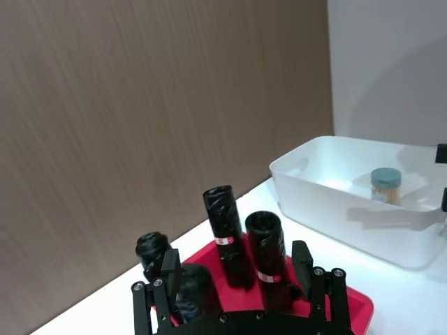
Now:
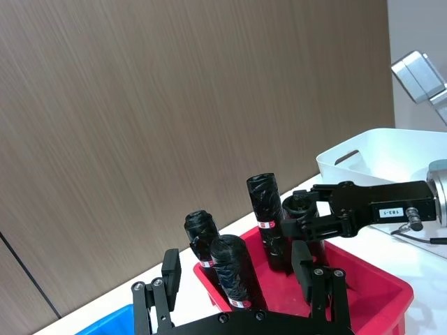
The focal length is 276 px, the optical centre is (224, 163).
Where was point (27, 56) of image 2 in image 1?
out of view
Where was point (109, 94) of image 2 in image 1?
[36, 92]
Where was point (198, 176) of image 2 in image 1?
[145, 186]
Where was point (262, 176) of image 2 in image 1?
[219, 190]
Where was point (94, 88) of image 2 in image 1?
[16, 83]
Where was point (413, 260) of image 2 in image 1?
[362, 267]
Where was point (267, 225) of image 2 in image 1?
[225, 241]
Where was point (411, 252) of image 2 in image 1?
[359, 258]
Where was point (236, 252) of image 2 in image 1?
[202, 284]
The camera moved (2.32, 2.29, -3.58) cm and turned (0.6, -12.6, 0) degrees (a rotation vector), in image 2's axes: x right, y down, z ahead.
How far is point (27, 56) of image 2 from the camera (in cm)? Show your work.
Same point in image 1: out of view, so can't triangulate
Depth ~ 42.2 cm
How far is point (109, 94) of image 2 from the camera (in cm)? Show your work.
Same point in image 1: (36, 92)
Lens distortion: small
Without the rotation = (36, 92) rotated by (-0.6, 12.6, 0) degrees = (115, 103)
Shift in y = 103 - 94 = 9 px, too small to triangulate
Depth ~ 48.3 cm
